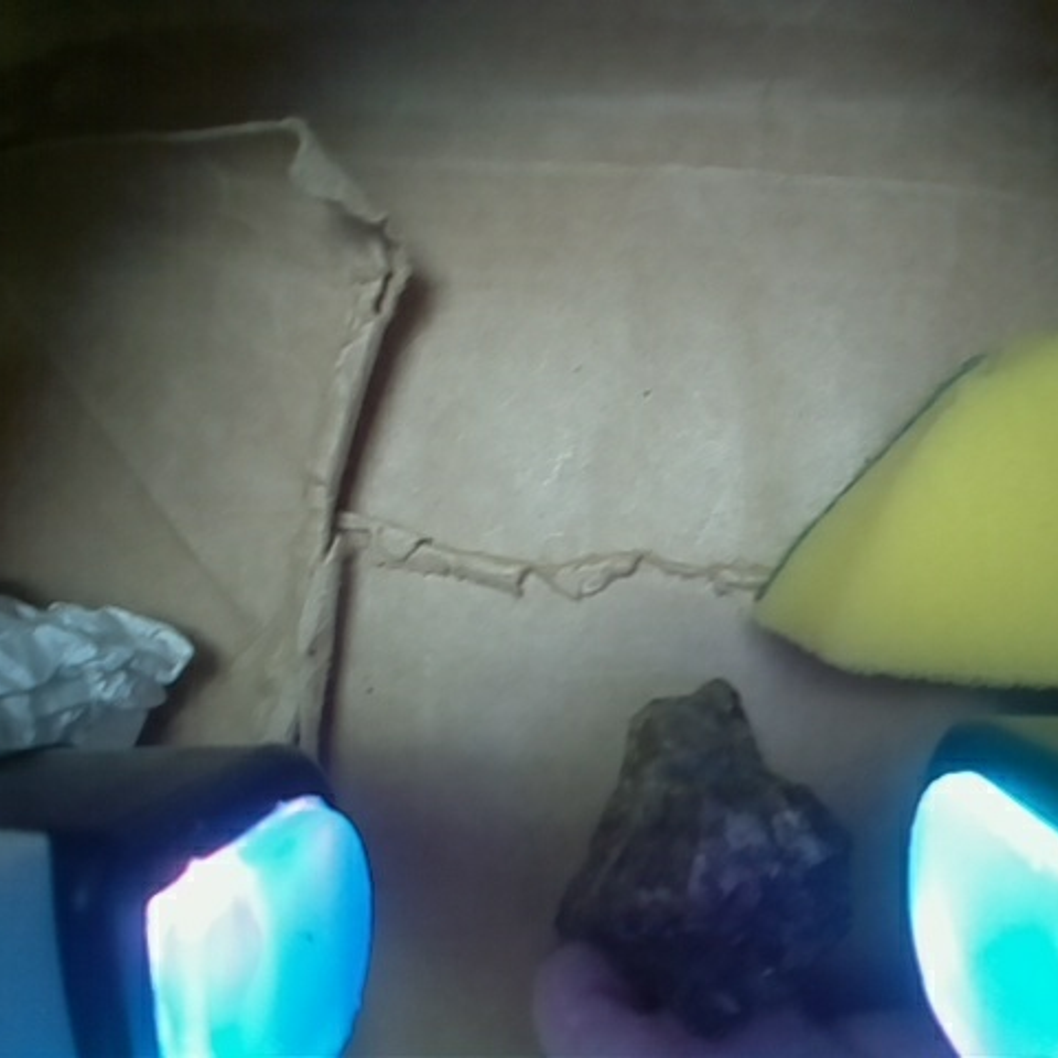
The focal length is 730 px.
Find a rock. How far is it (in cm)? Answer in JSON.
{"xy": [710, 891], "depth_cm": 7.2}
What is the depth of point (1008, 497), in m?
0.071
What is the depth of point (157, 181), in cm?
10.5
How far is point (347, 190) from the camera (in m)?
0.090
